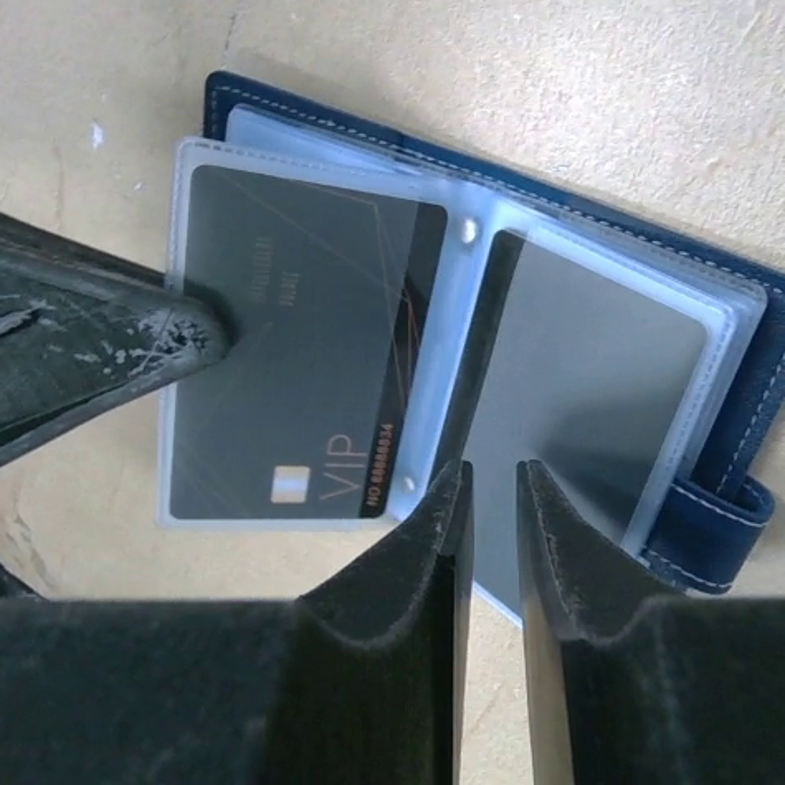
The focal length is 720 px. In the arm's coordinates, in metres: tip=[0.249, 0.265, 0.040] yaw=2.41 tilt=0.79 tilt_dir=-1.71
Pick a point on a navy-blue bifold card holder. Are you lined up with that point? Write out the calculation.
Navy-blue bifold card holder: at (713, 508)
Spot straight below the gripper: (529, 450)
Error right in the picture ≈ 0.043 m
Error up in the picture ≈ -0.004 m
Picture right, in the arm's axes = (cos(yaw), sin(yaw)) = (cos(2.41), sin(2.41)) = (-0.744, 0.668)
Picture up, in the arm's axes = (-sin(yaw), cos(yaw)) = (-0.668, -0.744)
Move = error right × picture right + error up × picture up = 0.043 × (-0.744, 0.668) + (-0.004) × (-0.668, -0.744) = (-0.029, 0.032) m
Target = tip + move = (0.249, 0.265) + (-0.029, 0.032) = (0.220, 0.297) m
Distance to move = √((-0.029)² + 0.032²) = 0.043 m
Lined up (within 0.02 m)? 0.043 ≥ 0.02, so no
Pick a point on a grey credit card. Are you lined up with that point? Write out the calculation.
Grey credit card: at (309, 255)
Spot straight below the gripper: (529, 450)
Error right in the picture ≈ -0.043 m
Error up in the picture ≈ 0.043 m
Picture right, in the arm's axes = (cos(yaw), sin(yaw)) = (cos(2.41), sin(2.41)) = (-0.744, 0.668)
Picture up, in the arm's axes = (-sin(yaw), cos(yaw)) = (-0.668, -0.744)
Move = error right × picture right + error up × picture up = -0.043 × (-0.744, 0.668) + 0.043 × (-0.668, -0.744) = (0.003, -0.061) m
Target = tip + move = (0.249, 0.265) + (0.003, -0.061) = (0.252, 0.204) m
Distance to move = √(0.003² + (-0.061)²) = 0.061 m
Lined up (within 0.02 m)? 0.061 ≥ 0.02, so no
